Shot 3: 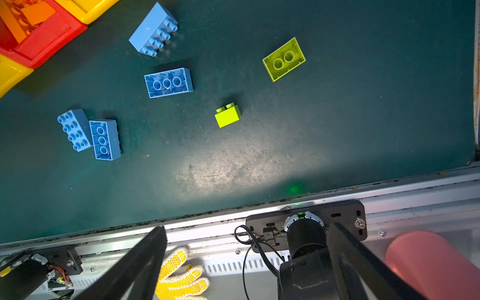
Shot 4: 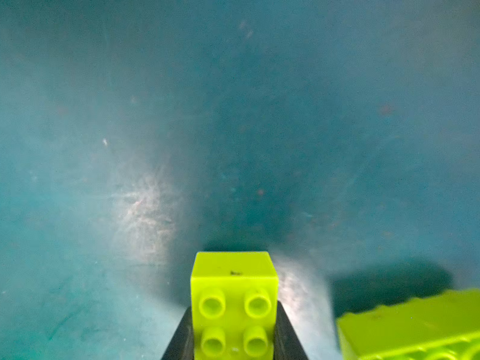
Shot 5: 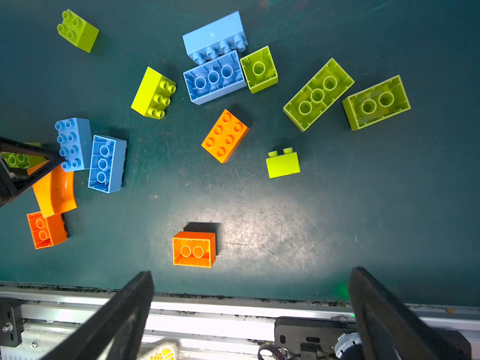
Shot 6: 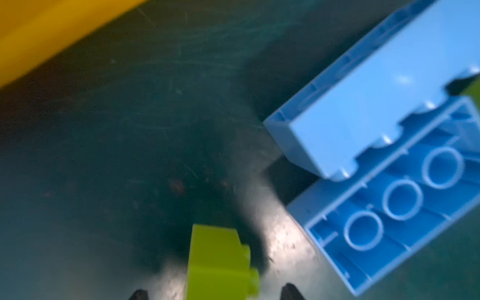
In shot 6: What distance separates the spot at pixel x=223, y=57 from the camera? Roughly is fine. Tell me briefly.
Close to 10 cm.
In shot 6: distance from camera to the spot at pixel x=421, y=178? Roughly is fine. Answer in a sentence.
It's about 9 cm away.
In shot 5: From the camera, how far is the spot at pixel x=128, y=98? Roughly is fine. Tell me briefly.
Somewhere near 26 cm.
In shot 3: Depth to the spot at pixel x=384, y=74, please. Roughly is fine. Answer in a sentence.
It's 23 cm away.
